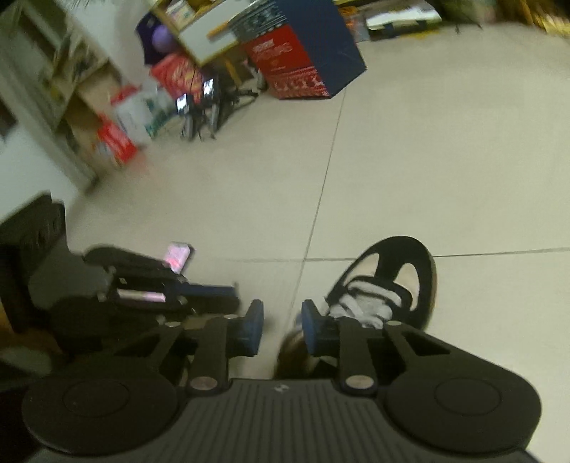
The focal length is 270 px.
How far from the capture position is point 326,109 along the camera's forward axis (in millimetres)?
547

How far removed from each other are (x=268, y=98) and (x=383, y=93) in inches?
17.12

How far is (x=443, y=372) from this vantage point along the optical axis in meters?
0.06

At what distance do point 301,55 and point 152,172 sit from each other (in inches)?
29.44

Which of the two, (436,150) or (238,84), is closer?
(436,150)

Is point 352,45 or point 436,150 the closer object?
point 436,150

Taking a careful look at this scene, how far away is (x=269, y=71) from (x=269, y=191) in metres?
0.41

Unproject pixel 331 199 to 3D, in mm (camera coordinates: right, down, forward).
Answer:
(70, -60, 374)

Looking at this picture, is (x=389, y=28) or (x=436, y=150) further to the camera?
(x=389, y=28)

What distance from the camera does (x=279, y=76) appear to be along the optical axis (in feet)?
2.02

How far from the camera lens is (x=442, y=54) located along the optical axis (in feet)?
1.57

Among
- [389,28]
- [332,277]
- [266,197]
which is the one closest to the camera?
[332,277]

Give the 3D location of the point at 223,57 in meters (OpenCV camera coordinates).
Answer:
(-0.268, -0.828, 0.967)

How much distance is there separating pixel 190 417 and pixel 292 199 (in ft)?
1.28

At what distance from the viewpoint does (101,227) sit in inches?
38.20

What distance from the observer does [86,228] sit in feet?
3.90

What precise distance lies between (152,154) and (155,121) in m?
0.45

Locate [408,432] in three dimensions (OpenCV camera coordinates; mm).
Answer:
(26, 39, 39)

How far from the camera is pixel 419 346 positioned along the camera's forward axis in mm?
74

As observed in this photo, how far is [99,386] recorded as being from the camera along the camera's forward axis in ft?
0.15

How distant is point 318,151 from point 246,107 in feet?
1.71

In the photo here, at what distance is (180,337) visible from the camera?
0.08 m

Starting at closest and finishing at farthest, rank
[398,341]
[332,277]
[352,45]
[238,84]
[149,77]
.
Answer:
1. [398,341]
2. [332,277]
3. [352,45]
4. [238,84]
5. [149,77]
